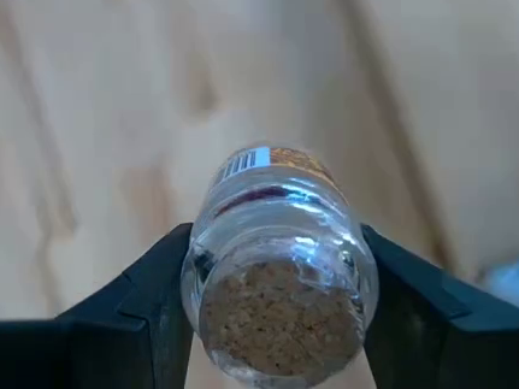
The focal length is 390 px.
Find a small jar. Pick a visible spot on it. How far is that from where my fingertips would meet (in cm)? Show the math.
Where the fingertips would meet: at (272, 239), depth ≈ 10.9 cm
Small jar: at (279, 270), depth ≈ 6.7 cm
Ahead = object depth − fingertip depth = 6.7 − 10.9 = -4.2 cm
Right of the fingertips ≈ -0.3 cm
Down from the fingertips ≈ -0.2 cm
Total distance = √(ahead² + right² + down²) = √((-4.2)² + (-0.3)² + (-0.2)²) = 4.2 cm
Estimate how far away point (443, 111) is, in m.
0.218
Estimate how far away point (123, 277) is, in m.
0.073
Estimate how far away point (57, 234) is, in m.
0.297
